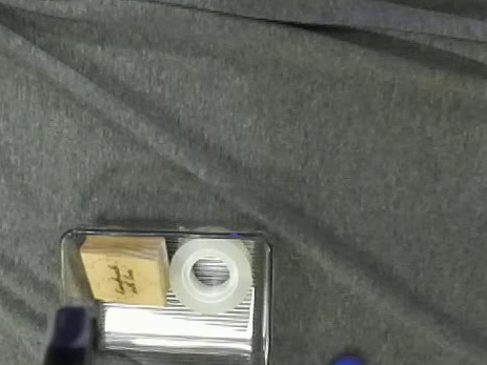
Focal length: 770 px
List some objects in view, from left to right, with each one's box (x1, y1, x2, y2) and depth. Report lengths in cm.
- wooden stamp block: [79, 236, 169, 306], 48.6 cm
- white tape roll: [170, 238, 252, 316], 51.1 cm

